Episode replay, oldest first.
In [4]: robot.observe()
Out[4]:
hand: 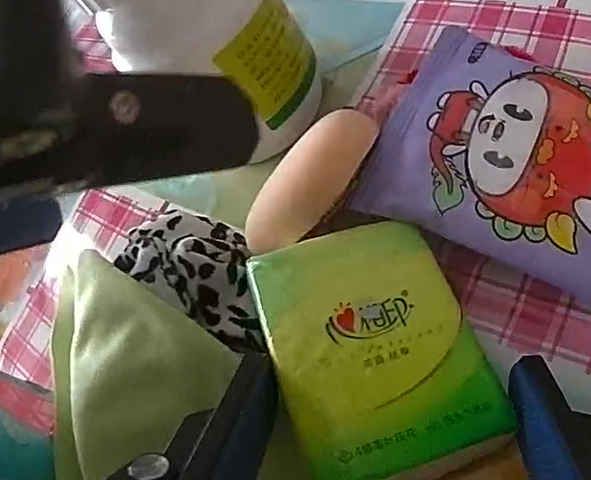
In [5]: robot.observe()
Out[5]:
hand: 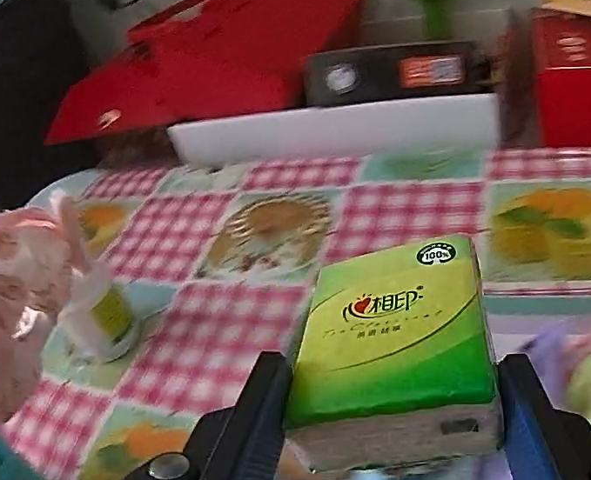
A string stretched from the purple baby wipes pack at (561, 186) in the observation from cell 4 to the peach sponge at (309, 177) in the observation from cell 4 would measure 63 mm.
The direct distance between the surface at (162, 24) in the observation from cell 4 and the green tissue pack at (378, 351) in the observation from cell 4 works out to 109 mm.
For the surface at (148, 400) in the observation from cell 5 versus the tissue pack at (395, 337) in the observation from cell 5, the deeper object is the surface at (148, 400) in the observation from cell 5.
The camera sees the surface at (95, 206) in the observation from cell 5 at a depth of 631 mm.
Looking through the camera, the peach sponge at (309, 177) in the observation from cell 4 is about 133 mm away.
